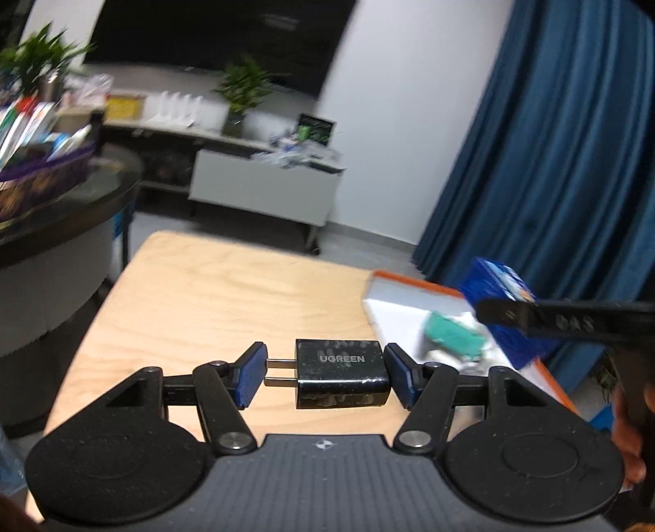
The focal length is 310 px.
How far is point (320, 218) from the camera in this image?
1307mm

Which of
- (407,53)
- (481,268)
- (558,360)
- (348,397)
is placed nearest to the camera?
(348,397)

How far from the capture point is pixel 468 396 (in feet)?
0.29

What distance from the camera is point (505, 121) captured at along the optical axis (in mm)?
1268

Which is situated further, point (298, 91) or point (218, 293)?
point (298, 91)

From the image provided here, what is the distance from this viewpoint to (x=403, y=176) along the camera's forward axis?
171.8cm

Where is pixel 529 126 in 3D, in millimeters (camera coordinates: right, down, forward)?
(1002, -770, 1121)

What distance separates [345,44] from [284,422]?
1737mm

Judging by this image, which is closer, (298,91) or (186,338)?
(186,338)

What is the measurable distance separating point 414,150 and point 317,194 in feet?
2.59

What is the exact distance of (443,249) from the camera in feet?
5.32

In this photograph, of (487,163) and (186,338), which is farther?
(487,163)

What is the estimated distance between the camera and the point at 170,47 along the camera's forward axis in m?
1.04

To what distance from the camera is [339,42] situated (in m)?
1.22

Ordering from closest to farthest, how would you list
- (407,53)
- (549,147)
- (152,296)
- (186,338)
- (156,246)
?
(186,338), (152,296), (156,246), (549,147), (407,53)

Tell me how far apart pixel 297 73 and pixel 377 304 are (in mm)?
1388

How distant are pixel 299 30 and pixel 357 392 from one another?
167.0 cm

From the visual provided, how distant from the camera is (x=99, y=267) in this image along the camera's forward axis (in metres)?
0.46

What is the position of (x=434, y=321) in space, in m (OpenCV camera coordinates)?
(0.123, 0.045, 0.333)

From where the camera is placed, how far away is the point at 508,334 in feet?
0.53

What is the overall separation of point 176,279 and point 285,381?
28.0 cm

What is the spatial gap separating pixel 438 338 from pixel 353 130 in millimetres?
1515

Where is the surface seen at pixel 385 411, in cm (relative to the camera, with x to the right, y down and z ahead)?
(5.6, 12.6, 27.5)
